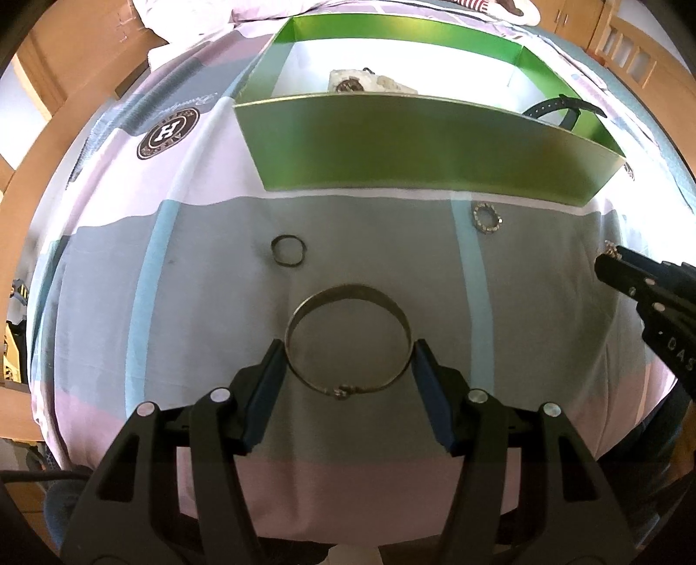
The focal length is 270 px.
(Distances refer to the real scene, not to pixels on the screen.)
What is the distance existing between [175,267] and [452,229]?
17.9 centimetres

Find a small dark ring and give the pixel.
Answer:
(276,249)

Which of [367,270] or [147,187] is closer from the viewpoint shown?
[367,270]

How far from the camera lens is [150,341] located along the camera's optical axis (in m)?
0.130

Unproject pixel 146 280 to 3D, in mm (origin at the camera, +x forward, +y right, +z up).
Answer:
(144, -136, -3)

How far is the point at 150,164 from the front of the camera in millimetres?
188

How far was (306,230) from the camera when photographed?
0.515 feet

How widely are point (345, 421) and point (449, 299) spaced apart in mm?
86

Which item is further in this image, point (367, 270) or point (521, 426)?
point (367, 270)

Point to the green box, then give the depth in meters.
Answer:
(413, 144), 0.130 meters

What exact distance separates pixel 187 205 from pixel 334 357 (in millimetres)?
148

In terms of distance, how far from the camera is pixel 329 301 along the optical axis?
141 millimetres

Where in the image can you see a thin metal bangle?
(348, 288)

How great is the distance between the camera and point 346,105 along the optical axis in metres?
0.107

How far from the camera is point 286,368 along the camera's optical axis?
0.118 m

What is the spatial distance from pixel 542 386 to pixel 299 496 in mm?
151

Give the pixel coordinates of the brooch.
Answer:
[611,250]

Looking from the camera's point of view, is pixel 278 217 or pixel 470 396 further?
pixel 278 217

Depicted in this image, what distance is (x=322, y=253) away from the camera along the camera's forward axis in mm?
152

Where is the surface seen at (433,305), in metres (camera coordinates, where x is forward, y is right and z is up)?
(0.140, 0.046, -0.015)

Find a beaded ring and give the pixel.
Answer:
(478,217)

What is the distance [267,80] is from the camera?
0.467ft
